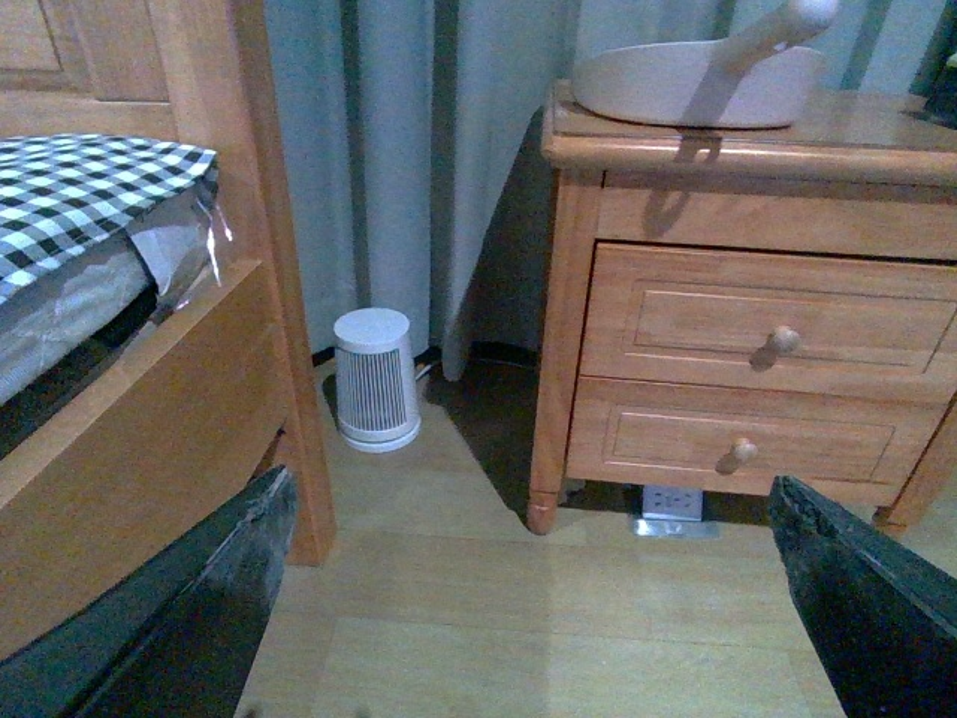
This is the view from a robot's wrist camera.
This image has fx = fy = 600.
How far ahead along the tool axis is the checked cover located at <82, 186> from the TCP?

The checked cover located at <82, 186> is 27.5 cm ahead.

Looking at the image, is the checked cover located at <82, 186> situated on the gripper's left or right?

Left, as far as I can tell.

